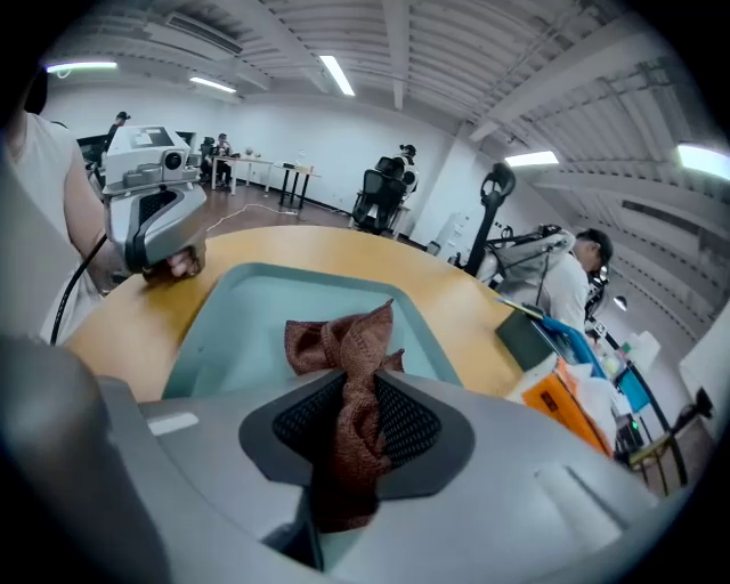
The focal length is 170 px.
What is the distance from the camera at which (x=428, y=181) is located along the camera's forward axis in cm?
339.4

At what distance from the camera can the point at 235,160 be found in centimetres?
259.0

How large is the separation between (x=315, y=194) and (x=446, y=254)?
347.0 cm

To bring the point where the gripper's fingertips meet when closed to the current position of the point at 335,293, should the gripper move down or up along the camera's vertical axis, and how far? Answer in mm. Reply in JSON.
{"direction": "up", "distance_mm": 43}

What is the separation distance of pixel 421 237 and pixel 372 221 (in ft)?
6.696

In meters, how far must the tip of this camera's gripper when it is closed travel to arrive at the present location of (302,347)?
0.050

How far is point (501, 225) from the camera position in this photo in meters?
3.429

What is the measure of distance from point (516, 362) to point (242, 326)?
0.409m

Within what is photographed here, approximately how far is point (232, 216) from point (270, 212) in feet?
2.259

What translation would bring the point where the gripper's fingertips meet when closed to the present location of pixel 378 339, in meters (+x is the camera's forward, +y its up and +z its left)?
(0.023, 0.012, -0.020)

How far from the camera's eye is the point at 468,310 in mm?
326

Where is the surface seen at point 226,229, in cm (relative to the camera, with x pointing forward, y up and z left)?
(179.7, 71.6, 171.4)

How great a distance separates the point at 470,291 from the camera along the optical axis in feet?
1.403

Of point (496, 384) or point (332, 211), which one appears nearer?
point (496, 384)

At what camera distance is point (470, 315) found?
31.4cm

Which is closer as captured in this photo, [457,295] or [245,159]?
[457,295]

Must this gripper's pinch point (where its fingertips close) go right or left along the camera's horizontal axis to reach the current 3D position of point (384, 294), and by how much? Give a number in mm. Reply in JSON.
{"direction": "right", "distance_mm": 43}

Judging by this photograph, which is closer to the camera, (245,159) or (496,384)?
(496,384)

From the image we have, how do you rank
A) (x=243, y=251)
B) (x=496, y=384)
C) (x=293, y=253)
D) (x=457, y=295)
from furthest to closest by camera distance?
(x=457, y=295) → (x=293, y=253) → (x=243, y=251) → (x=496, y=384)

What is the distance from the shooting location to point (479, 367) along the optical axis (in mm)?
199

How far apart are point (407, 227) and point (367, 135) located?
7.581 ft

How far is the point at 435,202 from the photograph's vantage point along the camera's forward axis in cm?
345.1

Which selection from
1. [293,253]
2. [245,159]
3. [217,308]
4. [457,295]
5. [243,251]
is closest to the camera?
[217,308]

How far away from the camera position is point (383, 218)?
2177mm

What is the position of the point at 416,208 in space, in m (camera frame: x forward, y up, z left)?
(3.689, 1.810, -1.273)

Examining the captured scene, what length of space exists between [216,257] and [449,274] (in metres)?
0.543

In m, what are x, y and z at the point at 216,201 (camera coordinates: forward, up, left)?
(2.406, 1.559, 2.668)
